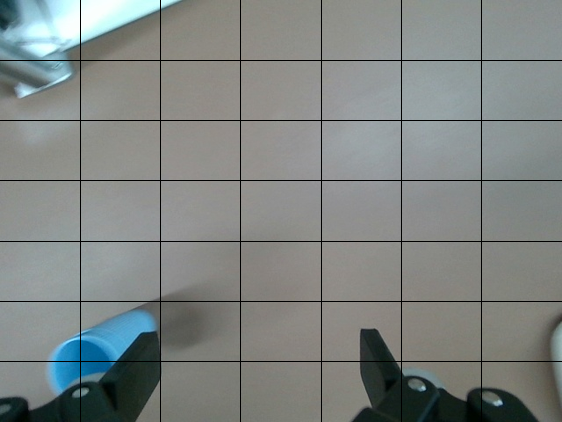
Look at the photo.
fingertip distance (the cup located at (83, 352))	35.4 cm
